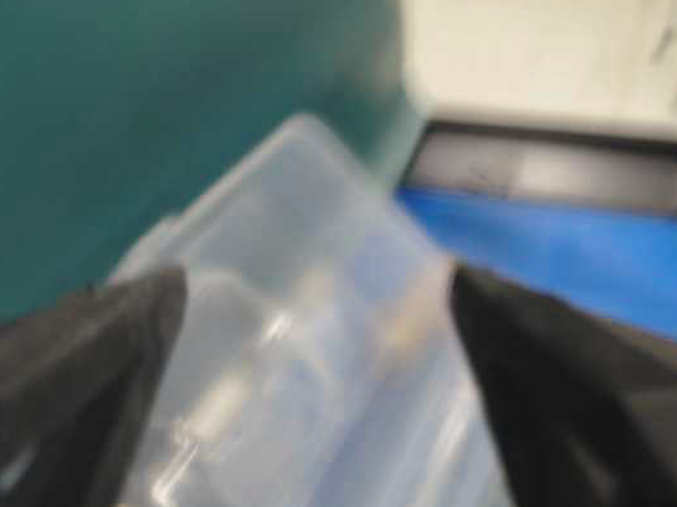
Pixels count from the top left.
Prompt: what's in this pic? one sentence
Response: A very blurry close-up of a translucent, shiny plastic-looking object between two dark gripper fingers, with teal and bright blue areas behind it.

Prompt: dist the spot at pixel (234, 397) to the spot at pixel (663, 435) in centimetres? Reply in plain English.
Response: Best guess: 41.5 cm.

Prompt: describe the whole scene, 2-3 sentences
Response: The view is badly out of focus, with dark gripper fingers coming in from the lower left and right. Between them is a translucent, plastic-looking object with rounded corners and bright reflections. Behind it there's a teal surface on the left, and a whitish area above a grey strip and a bright blue patch on the right.

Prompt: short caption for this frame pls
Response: Blurry close-up of clear plastic between gripper fingers

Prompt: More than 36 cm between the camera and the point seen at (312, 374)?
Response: Yes.

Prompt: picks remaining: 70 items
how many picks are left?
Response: 70 items

